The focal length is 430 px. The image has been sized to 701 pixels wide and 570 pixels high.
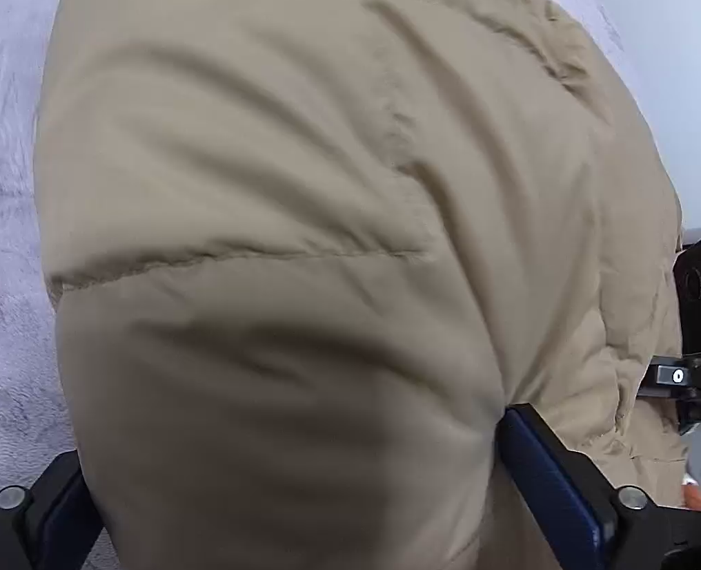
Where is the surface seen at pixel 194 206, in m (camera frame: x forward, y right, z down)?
(0.071, -0.027, -0.014)

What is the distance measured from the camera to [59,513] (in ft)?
0.21

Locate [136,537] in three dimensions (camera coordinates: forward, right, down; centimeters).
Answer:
(7.1, -4.5, 5.4)

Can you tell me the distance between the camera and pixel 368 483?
0.08m

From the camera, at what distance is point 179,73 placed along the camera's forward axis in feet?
0.24

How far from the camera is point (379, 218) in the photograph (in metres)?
0.08

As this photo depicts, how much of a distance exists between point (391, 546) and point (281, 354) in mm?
54

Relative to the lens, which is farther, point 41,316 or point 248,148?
point 41,316

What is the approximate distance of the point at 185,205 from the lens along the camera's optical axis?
2.77 inches

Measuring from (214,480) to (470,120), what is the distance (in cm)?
10.3

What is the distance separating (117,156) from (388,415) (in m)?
0.07

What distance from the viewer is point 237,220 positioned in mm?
73

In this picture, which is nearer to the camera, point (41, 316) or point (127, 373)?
point (127, 373)

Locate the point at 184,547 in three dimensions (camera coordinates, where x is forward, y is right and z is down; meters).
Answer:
(0.070, -0.033, 0.053)

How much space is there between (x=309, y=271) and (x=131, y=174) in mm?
38

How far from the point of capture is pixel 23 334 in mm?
113

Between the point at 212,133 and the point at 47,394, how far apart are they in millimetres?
109

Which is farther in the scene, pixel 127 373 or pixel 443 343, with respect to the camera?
pixel 443 343

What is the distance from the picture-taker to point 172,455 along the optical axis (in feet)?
0.23

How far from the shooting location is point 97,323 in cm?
6.8

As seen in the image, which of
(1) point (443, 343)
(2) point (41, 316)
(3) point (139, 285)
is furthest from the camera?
(2) point (41, 316)

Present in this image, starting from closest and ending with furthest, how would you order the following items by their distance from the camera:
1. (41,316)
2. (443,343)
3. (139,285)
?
(139,285) → (443,343) → (41,316)

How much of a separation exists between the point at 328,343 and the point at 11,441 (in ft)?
0.40
